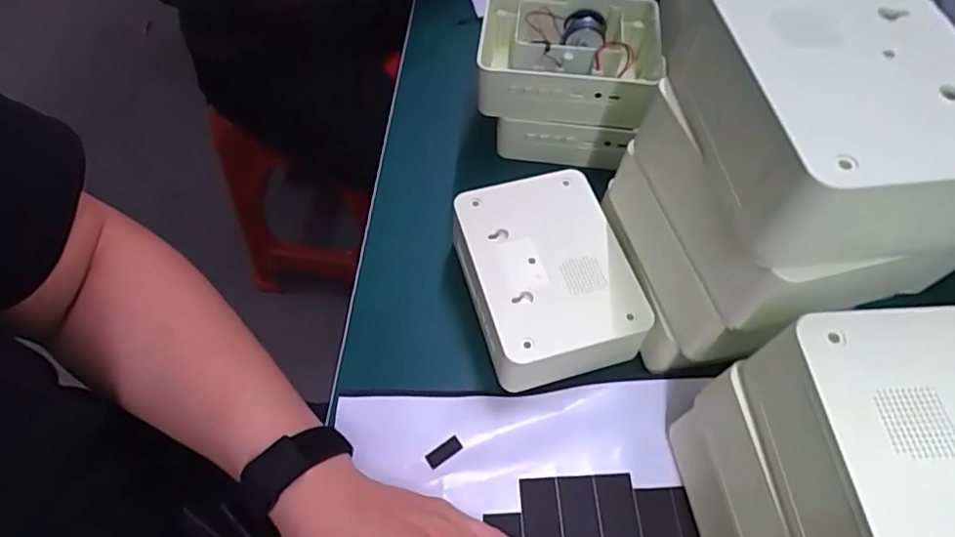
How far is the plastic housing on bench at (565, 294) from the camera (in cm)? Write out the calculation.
Edge pixels: (521, 179), (584, 374)
True size ≈ 14.8 cm
Apparent size = √((584 - 521)² + (374 - 179)²) = 205 px
Focal length ≈ 560 px
Depth = focal length × true size / apparent size = 560 × 14.8 / 205 = 40.4 cm
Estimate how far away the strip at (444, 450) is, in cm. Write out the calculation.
Edge pixels: (427, 463), (459, 440)
True size ≈ 2.6 cm
Apparent size = √((459 - 427)² + (463 - 440)²) = 39 px
Depth = focal length × true size / apparent size = 560 × 2.6 / 39 = 37.3 cm
